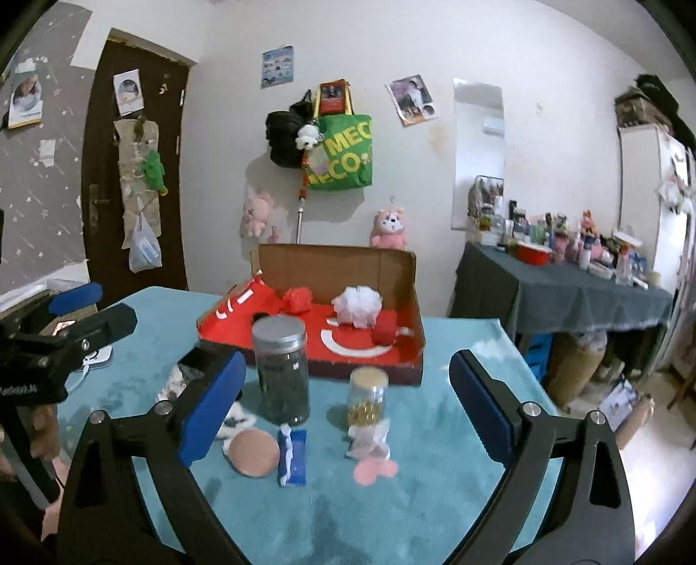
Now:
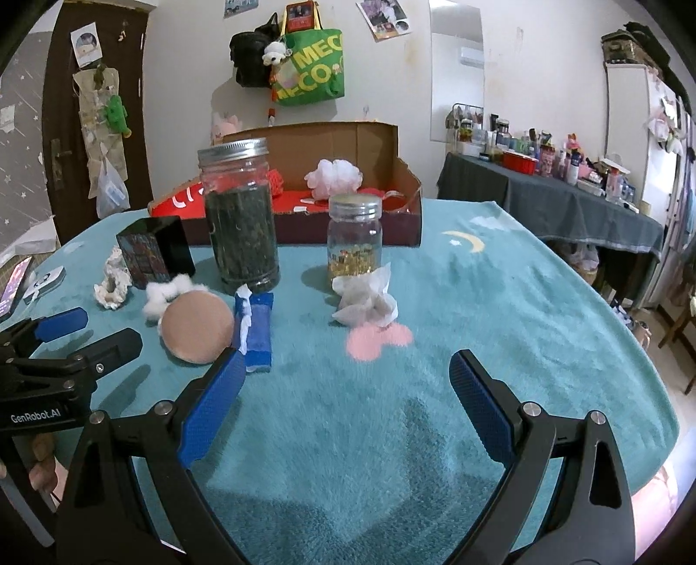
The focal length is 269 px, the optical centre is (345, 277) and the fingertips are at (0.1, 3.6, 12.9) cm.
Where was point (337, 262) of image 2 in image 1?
[353, 415]
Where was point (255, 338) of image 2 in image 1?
[295, 466]
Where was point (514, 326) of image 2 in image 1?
[473, 463]
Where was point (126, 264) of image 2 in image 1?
[184, 381]
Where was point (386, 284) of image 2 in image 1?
[384, 435]
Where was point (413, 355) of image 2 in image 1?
[395, 483]
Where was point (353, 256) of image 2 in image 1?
[364, 410]
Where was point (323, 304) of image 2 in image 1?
[341, 441]
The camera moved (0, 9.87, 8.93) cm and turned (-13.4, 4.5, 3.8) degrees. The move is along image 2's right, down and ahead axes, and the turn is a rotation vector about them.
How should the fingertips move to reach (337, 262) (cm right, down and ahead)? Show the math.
Match in image 1: (353, 415)
Lens distortion: too large to triangulate
Depth ~ 20.5 cm
Right of the camera = (x - centre x) * depth / focal length = (337 - 345) * 20.5 / 269 = -0.6 cm
Down from the camera = (y - centre y) * depth / focal length = (262 - 277) * 20.5 / 269 = -1.1 cm
From the fingertips = (right, down, depth) - fingertips = (-0.6, -1.1, 20.5) - (0.1, 3.6, 12.9) = (-0.7, -4.7, 7.6) cm
If I closed now, would that point be between the fingertips? no
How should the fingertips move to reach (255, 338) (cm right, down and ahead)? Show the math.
Match in image 1: (295, 466)
Lens distortion: too large to triangulate
Depth ~ 16.0 cm
Right of the camera ~ -5.7 cm
Down from the camera ~ 3.8 cm
From the fingertips = (right, down, depth) - fingertips = (-5.7, 3.8, 16.0) - (0.1, 3.6, 12.9) = (-5.8, 0.2, 3.1) cm
If I closed now, would that point be between the fingertips? no
